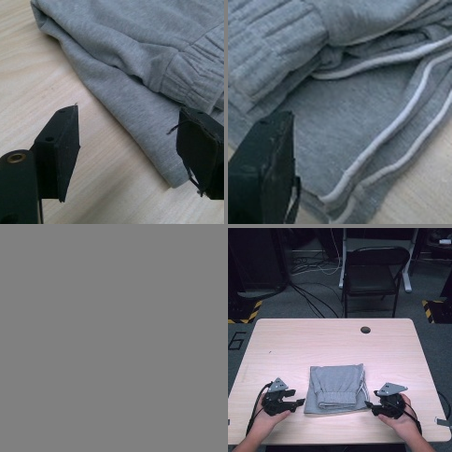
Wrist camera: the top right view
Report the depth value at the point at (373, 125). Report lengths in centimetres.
15.7
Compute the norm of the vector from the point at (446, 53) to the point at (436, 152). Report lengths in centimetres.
4.9
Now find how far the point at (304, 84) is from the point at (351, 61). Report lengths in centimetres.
2.4
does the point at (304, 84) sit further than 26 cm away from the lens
No
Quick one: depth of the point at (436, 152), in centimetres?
15.8
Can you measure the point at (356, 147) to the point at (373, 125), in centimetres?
1.3
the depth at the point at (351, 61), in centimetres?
16.9
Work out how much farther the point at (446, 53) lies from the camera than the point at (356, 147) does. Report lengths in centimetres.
2.4
